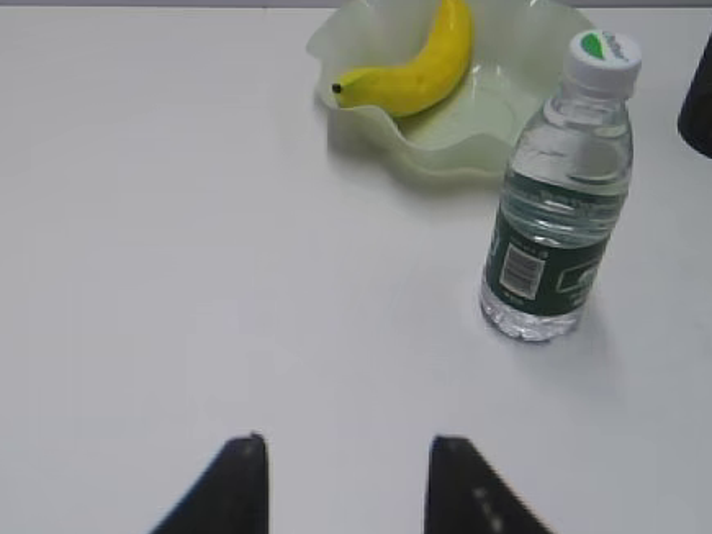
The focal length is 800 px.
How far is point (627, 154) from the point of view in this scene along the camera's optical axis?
0.379m

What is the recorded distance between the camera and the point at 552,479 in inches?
15.63

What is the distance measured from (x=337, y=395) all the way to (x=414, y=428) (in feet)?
0.144

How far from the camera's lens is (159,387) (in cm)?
42.5

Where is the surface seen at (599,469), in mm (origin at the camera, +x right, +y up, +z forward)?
(120, -100, 402)

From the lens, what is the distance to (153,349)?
442 mm

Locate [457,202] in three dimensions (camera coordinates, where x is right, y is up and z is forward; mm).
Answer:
(67, 43, 537)

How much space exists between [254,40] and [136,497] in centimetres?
41.5

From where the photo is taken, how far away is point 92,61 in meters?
0.639

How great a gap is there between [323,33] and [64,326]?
0.282m

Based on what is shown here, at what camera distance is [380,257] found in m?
0.498

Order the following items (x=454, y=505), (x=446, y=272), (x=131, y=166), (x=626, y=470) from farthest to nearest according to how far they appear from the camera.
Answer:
(x=131, y=166), (x=446, y=272), (x=626, y=470), (x=454, y=505)

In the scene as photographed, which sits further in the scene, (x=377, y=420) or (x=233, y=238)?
(x=233, y=238)

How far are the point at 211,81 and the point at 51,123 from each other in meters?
0.125

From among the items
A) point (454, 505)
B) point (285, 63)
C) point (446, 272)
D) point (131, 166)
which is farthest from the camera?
point (285, 63)

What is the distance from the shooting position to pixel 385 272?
19.28 inches

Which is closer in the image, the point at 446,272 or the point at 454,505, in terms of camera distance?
the point at 454,505

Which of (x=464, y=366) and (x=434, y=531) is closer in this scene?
(x=434, y=531)

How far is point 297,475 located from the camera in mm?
392

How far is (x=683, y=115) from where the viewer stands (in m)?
0.602

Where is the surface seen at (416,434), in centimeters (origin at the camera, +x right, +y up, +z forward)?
(3.1, -8.6, 41.1)

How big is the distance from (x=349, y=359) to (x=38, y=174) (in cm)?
26.1

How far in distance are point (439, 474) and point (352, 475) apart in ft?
0.977
